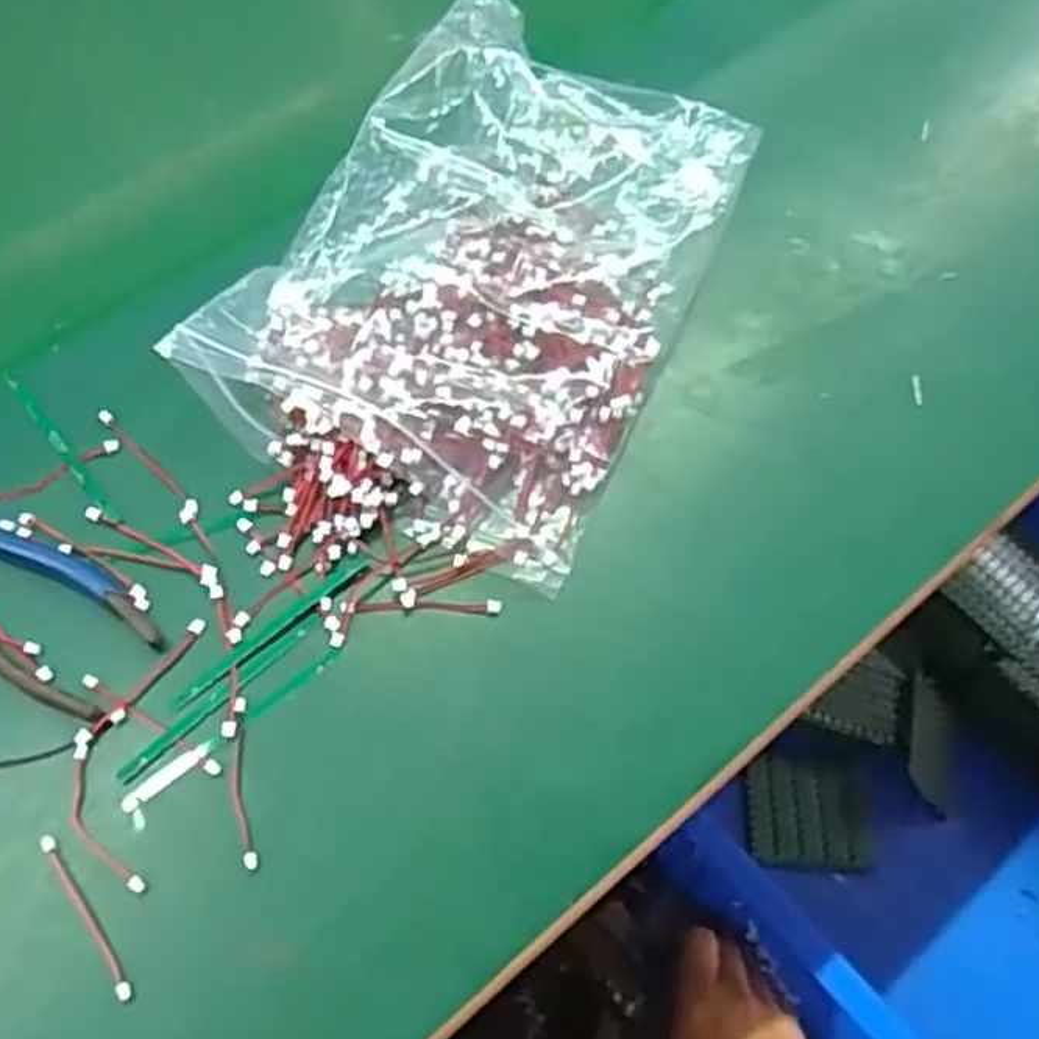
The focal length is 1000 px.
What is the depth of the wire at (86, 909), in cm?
31.3
